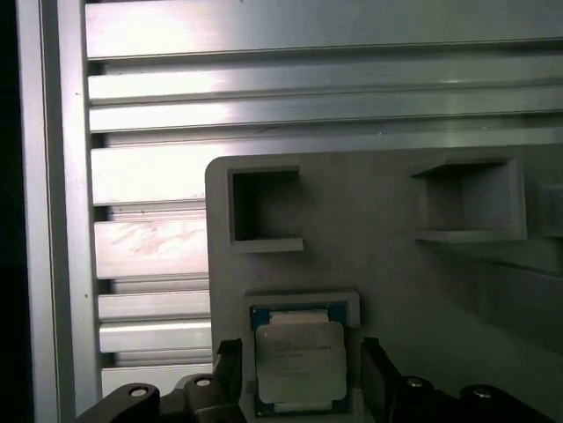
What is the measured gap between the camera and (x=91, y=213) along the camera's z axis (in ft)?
0.623

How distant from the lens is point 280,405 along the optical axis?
0.169 meters

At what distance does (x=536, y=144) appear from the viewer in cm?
19.0

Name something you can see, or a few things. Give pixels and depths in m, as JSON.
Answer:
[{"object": "cpu", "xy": [298, 358], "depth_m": 0.168}]

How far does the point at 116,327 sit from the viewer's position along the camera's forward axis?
18.9cm

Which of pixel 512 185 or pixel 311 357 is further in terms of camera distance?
pixel 311 357

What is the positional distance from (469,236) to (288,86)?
0.385 feet

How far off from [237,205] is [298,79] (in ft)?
0.276

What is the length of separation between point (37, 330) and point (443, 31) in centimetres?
27.5

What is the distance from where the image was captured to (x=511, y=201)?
146mm

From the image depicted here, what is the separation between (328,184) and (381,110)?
0.051m

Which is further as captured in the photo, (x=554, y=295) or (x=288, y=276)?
(x=288, y=276)

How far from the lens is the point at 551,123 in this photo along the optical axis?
0.625ft

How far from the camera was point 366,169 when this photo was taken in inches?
7.22

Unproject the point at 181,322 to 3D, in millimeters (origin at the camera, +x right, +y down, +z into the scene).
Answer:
(-53, 58, 189)

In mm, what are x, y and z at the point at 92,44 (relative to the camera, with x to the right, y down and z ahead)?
(-102, -93, 189)

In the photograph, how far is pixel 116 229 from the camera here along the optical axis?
0.189m

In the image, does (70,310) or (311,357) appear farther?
(70,310)
